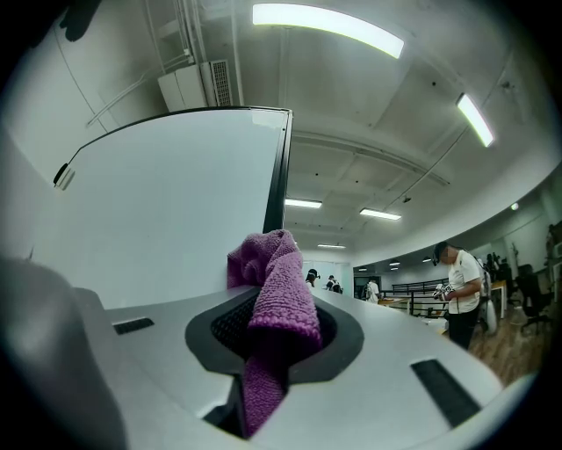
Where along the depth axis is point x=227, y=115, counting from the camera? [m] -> 0.24 m
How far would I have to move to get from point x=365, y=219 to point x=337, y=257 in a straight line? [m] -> 1.76 m
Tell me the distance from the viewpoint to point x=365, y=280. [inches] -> 174 in
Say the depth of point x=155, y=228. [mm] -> 132 mm
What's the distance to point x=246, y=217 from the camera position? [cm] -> 15 cm
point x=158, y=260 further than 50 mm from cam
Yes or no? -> yes
